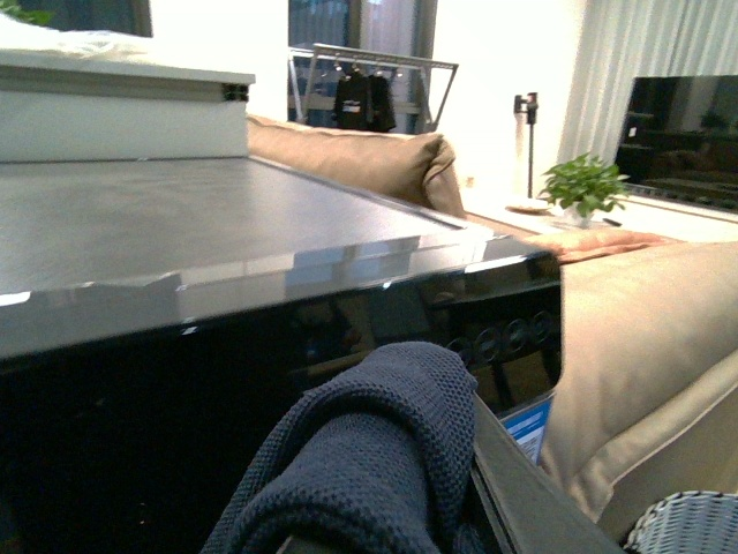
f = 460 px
Taking point 404,489 as the reference, point 542,373 is farther away by 236 millimetres.
The depth of point 577,424 is 440 millimetres.
The direct distance between point 542,373 and point 672,291 works out to 495 millimetres.
The direct distance between point 220,103 and point 404,489 works out to 711 millimetres.
The distance from the camera to point 551,359 comes out to 299 millimetres.
Along the camera's viewing axis, point 220,103 is 670 millimetres out.
Going straight from point 718,528 to point 577,424 covers 516 millimetres.
The distance between the lens and point 672,291 is 662 millimetres.
